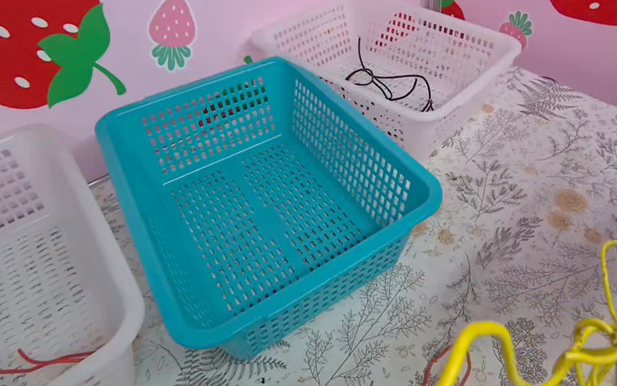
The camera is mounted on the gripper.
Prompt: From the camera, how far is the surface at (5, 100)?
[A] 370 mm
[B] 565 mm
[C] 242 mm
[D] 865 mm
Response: [B]

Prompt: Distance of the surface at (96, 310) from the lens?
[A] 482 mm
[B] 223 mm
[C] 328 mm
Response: [A]

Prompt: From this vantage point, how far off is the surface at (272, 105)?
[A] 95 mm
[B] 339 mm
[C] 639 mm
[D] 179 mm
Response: [C]

